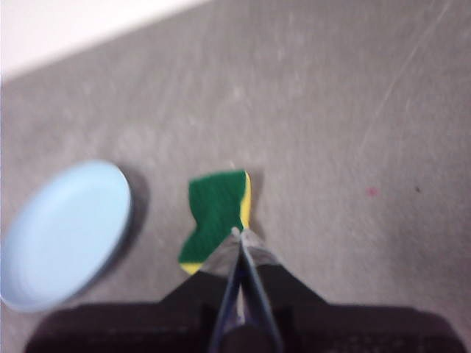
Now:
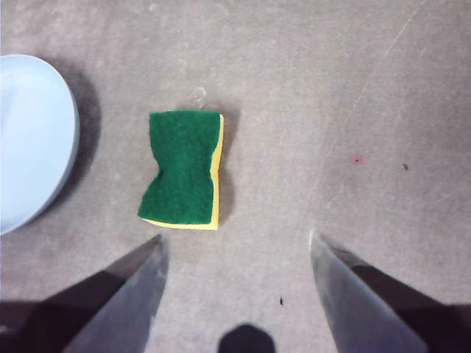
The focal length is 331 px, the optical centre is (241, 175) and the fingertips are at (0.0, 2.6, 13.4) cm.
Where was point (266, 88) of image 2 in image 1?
[283, 154]
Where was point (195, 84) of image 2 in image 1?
[225, 161]
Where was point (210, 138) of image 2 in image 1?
[238, 189]
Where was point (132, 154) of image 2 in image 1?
[175, 222]
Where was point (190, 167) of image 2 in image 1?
[222, 215]
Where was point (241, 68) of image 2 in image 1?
[261, 144]
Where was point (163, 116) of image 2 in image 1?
[199, 181]
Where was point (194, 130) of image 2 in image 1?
[224, 184]
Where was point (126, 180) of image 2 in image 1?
[169, 244]
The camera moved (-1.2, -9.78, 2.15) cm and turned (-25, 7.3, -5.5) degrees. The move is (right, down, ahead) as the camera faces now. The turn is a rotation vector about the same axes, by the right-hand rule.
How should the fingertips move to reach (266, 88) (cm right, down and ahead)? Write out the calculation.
In image 1: (283, 154)
Lens distortion: small
With the camera's turn undone = (283, 154) rotated by (25, -7.3, 5.5) degrees = (252, -2)
Disparity in y = -2 - 88 = -90 px
Pixels from centre = -2 - 175 = -177 px
Depth = (focal length × move down - pixels from centre × move ahead) / disparity = (331 × (-9.78) - (-177) × 2.15) / (-90) = (-3237.18 - (-380.55)) / (-90) = -2856.63 / (-90) = 31.7 cm
Right of the camera = (x - centre x) × depth / focal length = (266 - 241) × 31.7 / 331 = 2.4 cm
Down from the camera = (y - centre y) × depth / focal length = (88 - 175) × 31.7 / 331 = -8.3 cm
From the fingertips = (right, down, depth) - fingertips = (2.4, -8.3, 31.7) - (0.0, 2.6, 13.4) = (2.4, -10.9, 18.3) cm
Would the fingertips close on that exact spot? no
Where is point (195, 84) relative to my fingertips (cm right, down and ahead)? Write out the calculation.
In image 1: (225, 161)
Lens distortion: small
With the camera's turn undone = (225, 161) rotated by (25, -7.3, 5.5) degrees = (186, -2)
Disparity in y = -2 - 84 = -86 px
Pixels from centre = -2 - 175 = -177 px
Depth = (focal length × move down - pixels from centre × move ahead) / disparity = (331 × (-9.78) - (-177) × 2.15) / (-86) = (-3237.18 - (-380.55)) / (-86) = -2856.63 / (-86) = 33.2 cm
Right of the camera = (x - centre x) × depth / focal length = (195 - 241) × 33.2 / 331 = -4.6 cm
Down from the camera = (y - centre y) × depth / focal length = (84 - 175) × 33.2 / 331 = -9.1 cm
From the fingertips = (right, down, depth) - fingertips = (-4.6, -9.1, 33.2) - (0.0, 2.6, 13.4) = (-4.6, -11.7, 19.8) cm
Would the fingertips close on that exact spot? no
